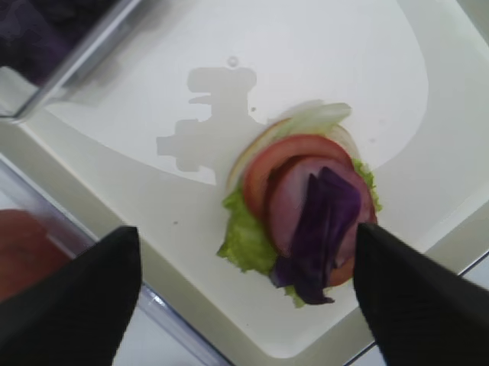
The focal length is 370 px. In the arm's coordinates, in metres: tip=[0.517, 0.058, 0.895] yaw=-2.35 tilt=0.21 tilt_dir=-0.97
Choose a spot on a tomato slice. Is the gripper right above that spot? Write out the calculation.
Tomato slice: pixel (263, 171)
Where the gripper would land: (239, 192)
Error right in the image ≈ 0.013 m
Error up in the image ≈ 0.011 m
Image right, in the arm's axes = (cos(yaw), sin(yaw)) = (cos(-2.35), sin(-2.35)) = (-0.703, -0.711)
Image up, in the arm's axes = (-sin(yaw), cos(yaw)) = (0.711, -0.703)
Move = error right * image right + error up * image up = 0.013 * (-0.703, -0.711) + 0.011 * (0.711, -0.703) = (-0.001, -0.017) m
Goal = tip + move = (0.517, 0.058) + (-0.001, -0.017) = (0.516, 0.041) m
Length of the move = sqrt((-0.001)^2 + (-0.017)^2) = 0.017 m
Lined up (within 0.02 m)? 0.017 < 0.02, so yes
